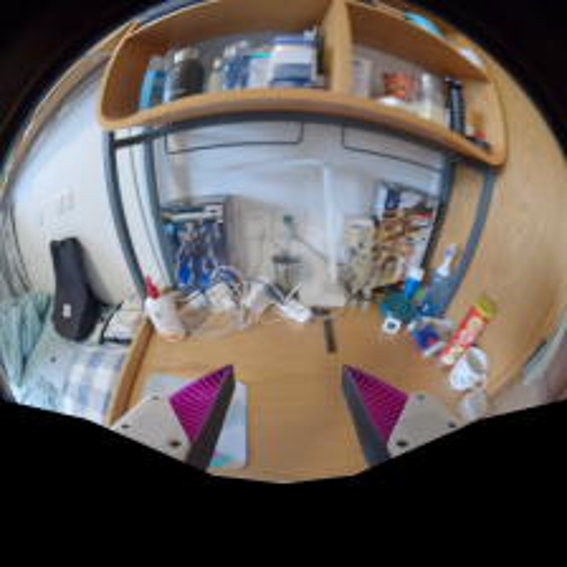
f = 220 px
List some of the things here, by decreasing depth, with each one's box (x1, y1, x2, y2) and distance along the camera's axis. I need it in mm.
- white power strip: [276, 299, 311, 324]; 594 mm
- clear plastic bottle: [418, 243, 456, 316]; 565 mm
- robot model kit box: [162, 195, 235, 294]; 564 mm
- robot model kit box: [375, 182, 440, 291]; 529 mm
- white bottle: [144, 276, 185, 342]; 472 mm
- light blue mouse pad: [142, 375, 246, 468]; 336 mm

